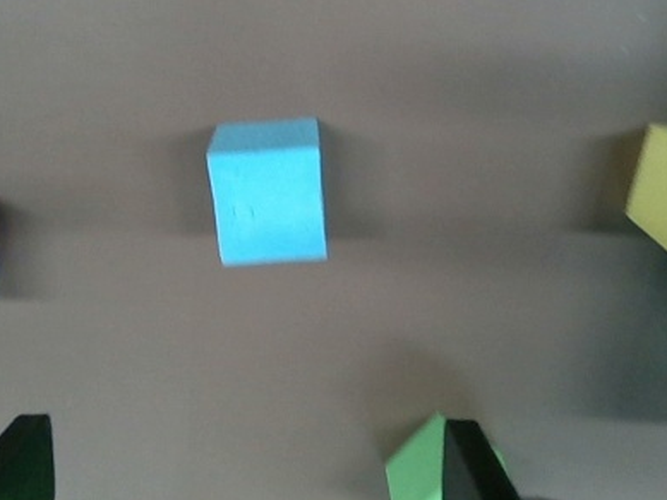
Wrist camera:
depth of the surface at 403,451
I need it in centimetres. Number only.
Answer:
49.6
what is distance between the surface at 330,232 and the surface at 403,451
I need it in centimetres. Number only.
Answer:
18.2
The surface at 314,4 vs the surface at 330,232: is the first one farther from the camera?
Answer:
no
I want to know how far the surface at 79,60 is from the camera. I need it in centimetres. Number only.
Answer:
36.1
Does the surface at 103,21 or the surface at 626,420 sit farther from the camera?
Answer:
surface at 626,420
